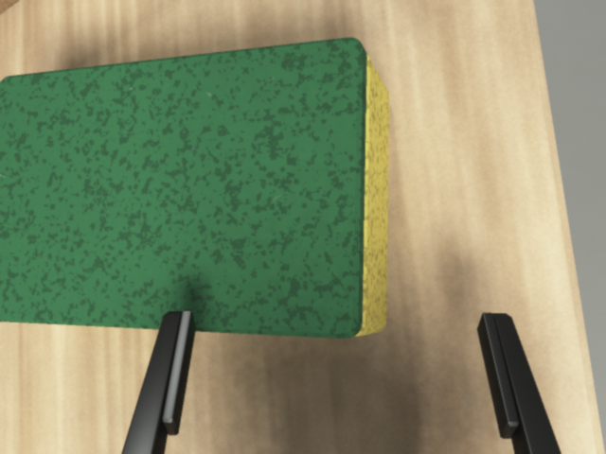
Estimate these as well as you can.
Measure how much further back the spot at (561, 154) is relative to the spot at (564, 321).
79.1 centimeters.
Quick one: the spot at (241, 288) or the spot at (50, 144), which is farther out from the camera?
The spot at (50, 144) sits farther back.
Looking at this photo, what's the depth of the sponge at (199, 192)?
14.3 centimeters, roughly.
